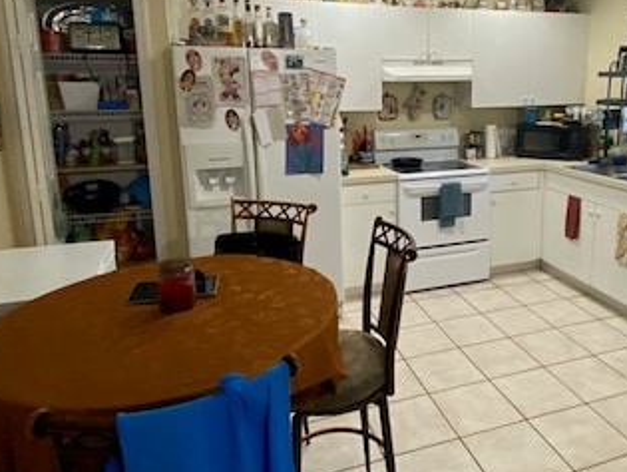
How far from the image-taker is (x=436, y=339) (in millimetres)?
3263

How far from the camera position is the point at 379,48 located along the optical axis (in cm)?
374

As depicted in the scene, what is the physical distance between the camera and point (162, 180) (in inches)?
134

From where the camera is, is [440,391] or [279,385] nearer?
[279,385]

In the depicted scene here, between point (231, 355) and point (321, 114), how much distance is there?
205 centimetres

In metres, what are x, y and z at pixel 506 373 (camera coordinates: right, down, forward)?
(1.06, 0.73, 2.84)

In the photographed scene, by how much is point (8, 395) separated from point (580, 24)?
14.2 ft

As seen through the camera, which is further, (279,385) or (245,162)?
(245,162)

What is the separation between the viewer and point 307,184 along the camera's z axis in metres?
3.37

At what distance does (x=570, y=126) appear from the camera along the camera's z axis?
398cm

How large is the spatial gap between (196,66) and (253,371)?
2146 millimetres

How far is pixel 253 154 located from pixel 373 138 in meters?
1.25

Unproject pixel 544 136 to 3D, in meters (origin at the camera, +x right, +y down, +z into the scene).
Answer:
(1.90, -0.82, 4.06)

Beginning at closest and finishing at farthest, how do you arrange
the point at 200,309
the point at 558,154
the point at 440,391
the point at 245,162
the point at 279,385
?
the point at 279,385, the point at 200,309, the point at 440,391, the point at 245,162, the point at 558,154

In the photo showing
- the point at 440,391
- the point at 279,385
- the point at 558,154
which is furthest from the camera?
the point at 558,154

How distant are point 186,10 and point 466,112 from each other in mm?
2297

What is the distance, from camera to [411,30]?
3741 millimetres

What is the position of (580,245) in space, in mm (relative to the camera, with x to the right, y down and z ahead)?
(1912, 71, 3571)

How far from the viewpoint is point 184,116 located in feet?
10.4

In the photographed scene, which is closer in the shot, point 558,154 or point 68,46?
point 68,46

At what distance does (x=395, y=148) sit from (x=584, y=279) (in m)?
1.74

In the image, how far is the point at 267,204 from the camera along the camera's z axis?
2845mm

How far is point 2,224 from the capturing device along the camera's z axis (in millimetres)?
3193
